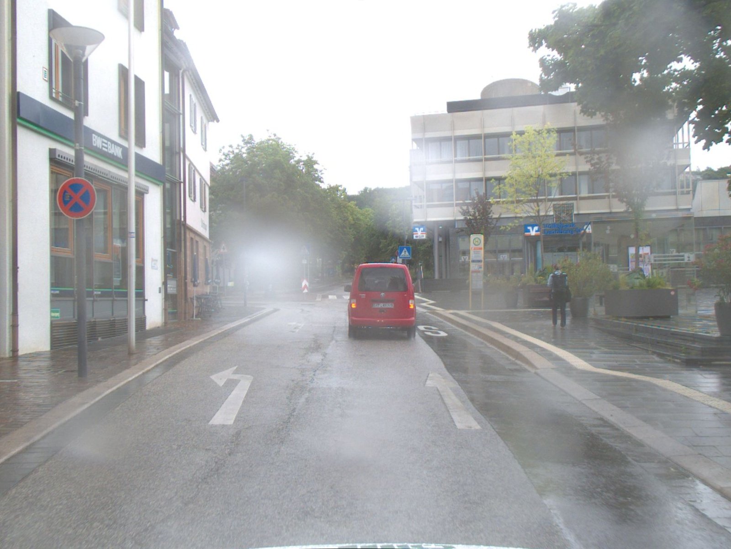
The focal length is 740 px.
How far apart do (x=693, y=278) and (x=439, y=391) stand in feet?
20.4

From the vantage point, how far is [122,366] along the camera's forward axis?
39.3ft

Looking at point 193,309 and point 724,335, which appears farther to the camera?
point 193,309

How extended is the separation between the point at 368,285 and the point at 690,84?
9406 millimetres

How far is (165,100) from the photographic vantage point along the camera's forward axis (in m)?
22.0

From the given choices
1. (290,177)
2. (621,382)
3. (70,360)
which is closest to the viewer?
(621,382)

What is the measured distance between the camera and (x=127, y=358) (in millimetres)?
13261

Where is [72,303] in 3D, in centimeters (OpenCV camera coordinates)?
(-643, 60, 1613)

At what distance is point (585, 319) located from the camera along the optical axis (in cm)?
2135

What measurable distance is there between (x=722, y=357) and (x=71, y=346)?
41.4 feet

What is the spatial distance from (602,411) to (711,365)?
15.6 feet

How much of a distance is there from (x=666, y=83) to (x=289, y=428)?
7125mm

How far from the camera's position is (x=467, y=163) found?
6236 cm

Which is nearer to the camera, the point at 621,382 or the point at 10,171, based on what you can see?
the point at 621,382

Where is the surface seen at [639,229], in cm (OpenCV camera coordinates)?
(756, -117, 2041)

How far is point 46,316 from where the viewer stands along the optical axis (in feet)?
48.8

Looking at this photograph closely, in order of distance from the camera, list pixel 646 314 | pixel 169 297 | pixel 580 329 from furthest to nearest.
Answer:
1. pixel 169 297
2. pixel 580 329
3. pixel 646 314

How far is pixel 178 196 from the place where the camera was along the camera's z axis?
83.0ft

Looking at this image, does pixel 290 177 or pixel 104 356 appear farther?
pixel 290 177

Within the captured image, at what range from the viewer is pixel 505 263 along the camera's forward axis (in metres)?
57.7

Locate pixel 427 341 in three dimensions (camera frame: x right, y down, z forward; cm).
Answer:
(148, 153, 1766)

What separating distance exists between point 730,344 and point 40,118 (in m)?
13.6

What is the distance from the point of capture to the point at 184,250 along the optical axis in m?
25.6
